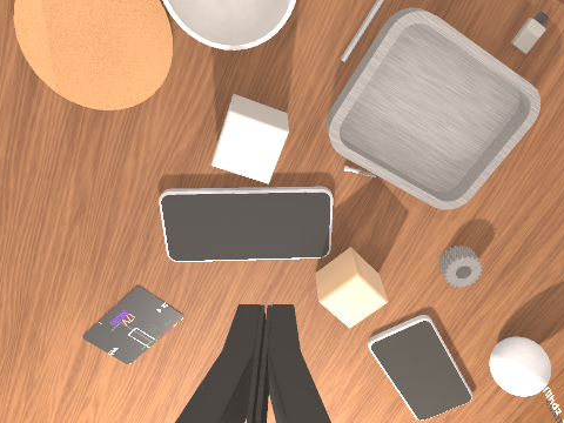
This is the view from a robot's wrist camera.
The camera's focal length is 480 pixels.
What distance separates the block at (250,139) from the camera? 33.1 cm.
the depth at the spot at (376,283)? 41.3 cm.
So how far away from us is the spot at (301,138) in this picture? 37.6 cm.
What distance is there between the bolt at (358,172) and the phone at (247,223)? 10.2 cm.
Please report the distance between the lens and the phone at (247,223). 40.3 cm.
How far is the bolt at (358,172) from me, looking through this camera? 38.7 cm.
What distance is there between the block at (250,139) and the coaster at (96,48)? 12.3 cm.
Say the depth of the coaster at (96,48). 33.9 cm.
